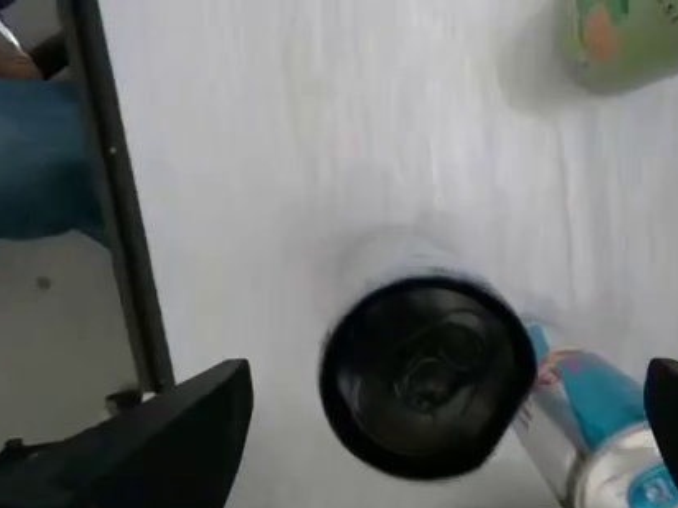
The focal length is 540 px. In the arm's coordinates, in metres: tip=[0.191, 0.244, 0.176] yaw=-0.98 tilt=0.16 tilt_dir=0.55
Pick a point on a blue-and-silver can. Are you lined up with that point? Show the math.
Blue-and-silver can: pixel (603, 452)
Spot straight below the gripper: (422, 263)
Error right in the image: about 0.054 m
Error up in the image: about -0.043 m
Image right, in the arm's axes = (cos(yaw), sin(yaw)) = (cos(-0.98), sin(-0.98)) = (0.557, -0.830)
Image up, in the arm's axes = (-sin(yaw), cos(yaw)) = (0.830, 0.557)
Move = error right * image right + error up * image up = 0.054 * (0.557, -0.830) + (-0.043) * (0.830, 0.557) = (-0.006, -0.069) m
New position = tip + move = (0.191, 0.244) + (-0.006, -0.069) = (0.185, 0.175) m
Distance to move = sqrt((-0.006)^2 + (-0.069)^2) = 0.069 m
Lined up (within 0.02 m)? 0.069 >= 0.02, so no
